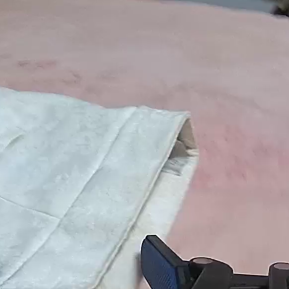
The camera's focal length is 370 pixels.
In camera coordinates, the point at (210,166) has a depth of 0.279 metres.
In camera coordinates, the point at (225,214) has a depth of 0.235 metres.
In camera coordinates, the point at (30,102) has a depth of 0.265 metres.
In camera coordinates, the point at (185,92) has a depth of 0.384 metres.
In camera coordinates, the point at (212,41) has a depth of 0.522 metres.
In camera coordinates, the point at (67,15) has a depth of 0.614 metres.
